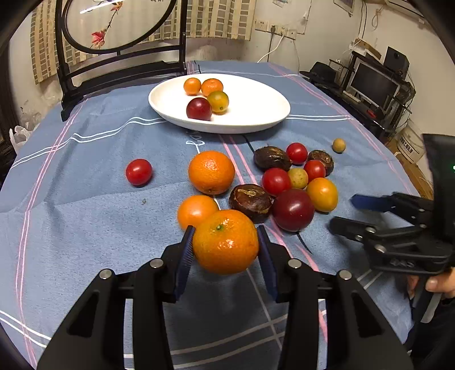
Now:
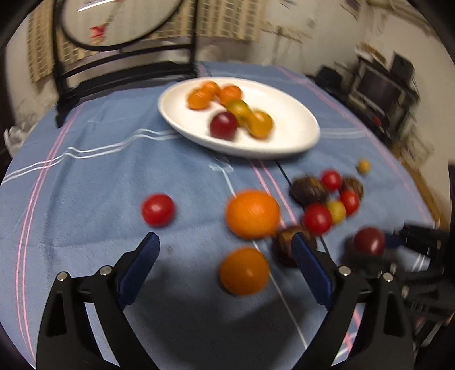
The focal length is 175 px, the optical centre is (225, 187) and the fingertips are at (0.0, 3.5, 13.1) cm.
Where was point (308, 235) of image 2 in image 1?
[263, 192]
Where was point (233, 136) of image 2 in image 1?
[206, 117]
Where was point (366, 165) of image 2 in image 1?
[341, 144]
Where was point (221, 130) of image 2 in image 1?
[195, 112]
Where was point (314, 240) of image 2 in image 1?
[267, 197]
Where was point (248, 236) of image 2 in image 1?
[204, 187]
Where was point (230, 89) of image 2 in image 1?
[210, 82]
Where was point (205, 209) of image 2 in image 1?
[177, 173]
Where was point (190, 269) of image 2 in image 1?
[157, 215]
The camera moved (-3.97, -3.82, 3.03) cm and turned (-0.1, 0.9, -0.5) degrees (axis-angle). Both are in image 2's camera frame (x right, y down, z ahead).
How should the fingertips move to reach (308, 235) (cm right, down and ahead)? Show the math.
In image 1: (263, 192)
Lens distortion: too large to triangulate
Depth ≈ 13.7 cm
Right of the camera ≈ 7.3 cm
Down from the camera ≈ 4.2 cm
Offset = (right, down, depth) - fingertips = (7.3, 4.2, 13.7) - (0.0, 3.5, 13.1) = (7.3, 0.7, 0.6) cm
Between the fingers? no
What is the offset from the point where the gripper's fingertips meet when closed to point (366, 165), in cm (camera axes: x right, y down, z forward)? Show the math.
In image 1: (341, 144)
Lens distortion: too large to triangulate
Depth ≈ 22.1 cm
Right of the camera ≈ 23.6 cm
Down from the camera ≈ -3.6 cm
Offset = (right, down, depth) - fingertips = (23.6, -3.6, 22.1) - (0.0, 3.5, 13.1) = (23.6, -7.1, 9.0) cm
Between the fingers? no
